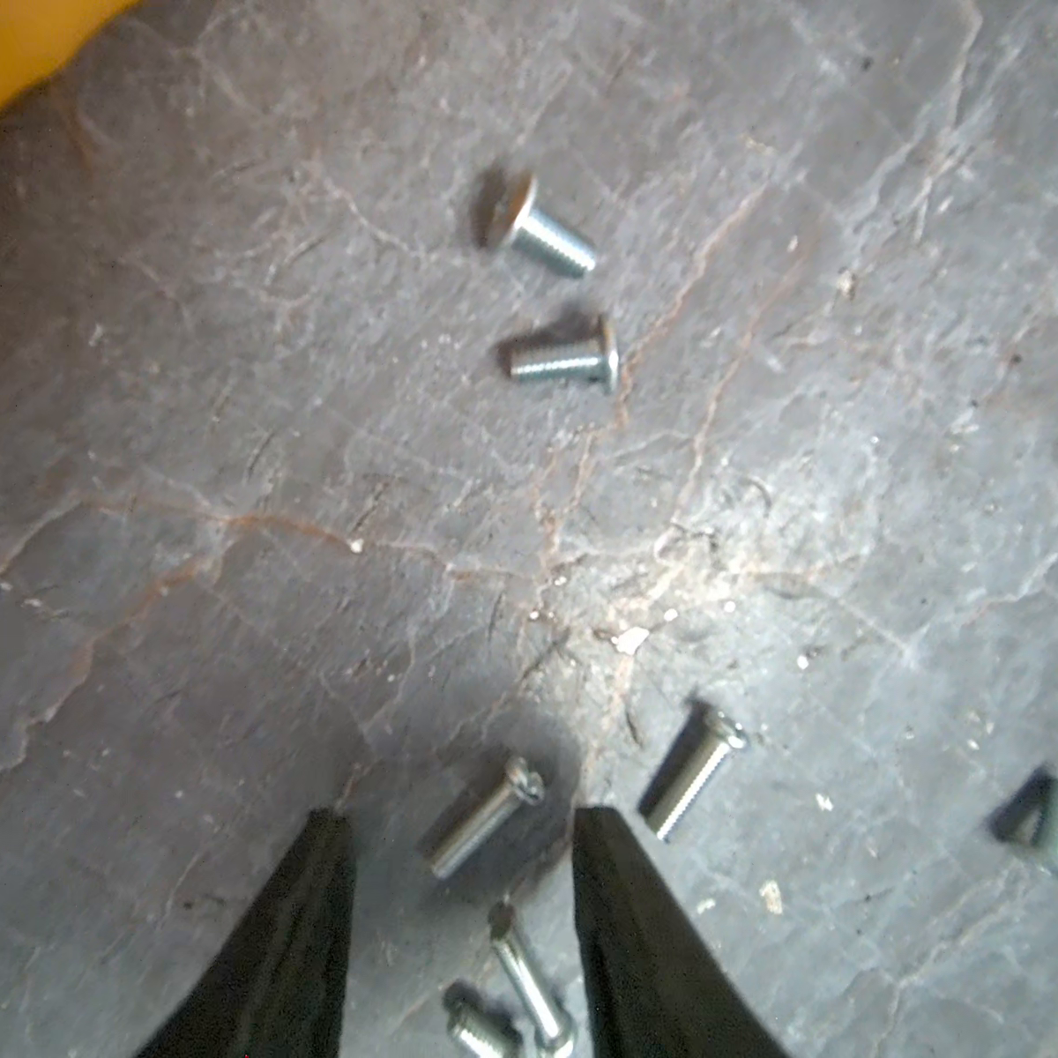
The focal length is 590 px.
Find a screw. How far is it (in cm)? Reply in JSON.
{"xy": [519, 791], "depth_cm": 9.5}
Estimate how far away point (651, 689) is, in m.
0.100
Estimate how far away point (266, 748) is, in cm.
9.4
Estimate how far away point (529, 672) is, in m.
0.097
